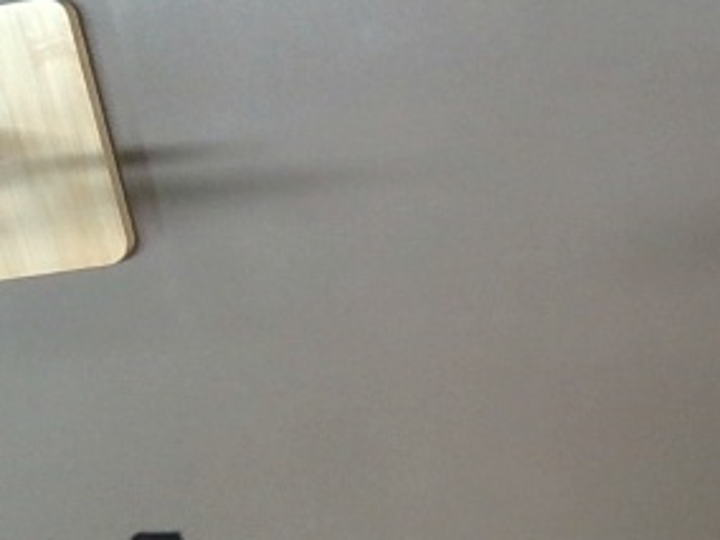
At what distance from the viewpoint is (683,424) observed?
2.008 feet

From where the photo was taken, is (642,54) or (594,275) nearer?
(642,54)

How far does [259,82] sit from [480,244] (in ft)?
0.536

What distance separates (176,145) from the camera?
620mm

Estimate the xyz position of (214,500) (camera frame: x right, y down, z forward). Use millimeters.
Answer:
(-94, 153, 689)

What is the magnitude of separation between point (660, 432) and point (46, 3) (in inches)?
17.82

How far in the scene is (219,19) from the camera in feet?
1.943

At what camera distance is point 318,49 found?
0.586 metres

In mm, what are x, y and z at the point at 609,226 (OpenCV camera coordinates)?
(152, -26, 584)

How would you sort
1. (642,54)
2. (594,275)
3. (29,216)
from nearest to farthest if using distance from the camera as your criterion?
(642,54), (594,275), (29,216)

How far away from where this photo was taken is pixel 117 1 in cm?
60.1

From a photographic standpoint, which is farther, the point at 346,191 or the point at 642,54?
the point at 346,191

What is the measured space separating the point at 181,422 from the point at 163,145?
0.598 feet

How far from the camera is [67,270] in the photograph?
64.6 centimetres

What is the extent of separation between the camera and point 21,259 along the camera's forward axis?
0.650m

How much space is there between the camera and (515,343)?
2.023 feet

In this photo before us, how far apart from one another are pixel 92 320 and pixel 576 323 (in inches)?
12.11

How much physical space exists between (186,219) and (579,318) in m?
0.251

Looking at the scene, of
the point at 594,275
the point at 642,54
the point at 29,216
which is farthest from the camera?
the point at 29,216

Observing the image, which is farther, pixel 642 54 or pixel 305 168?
pixel 305 168

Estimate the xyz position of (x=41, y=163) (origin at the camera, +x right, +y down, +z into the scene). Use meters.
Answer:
(-0.187, -0.065, 0.629)

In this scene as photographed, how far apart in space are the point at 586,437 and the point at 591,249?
12.6 centimetres

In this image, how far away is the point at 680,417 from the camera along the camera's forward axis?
2.003ft
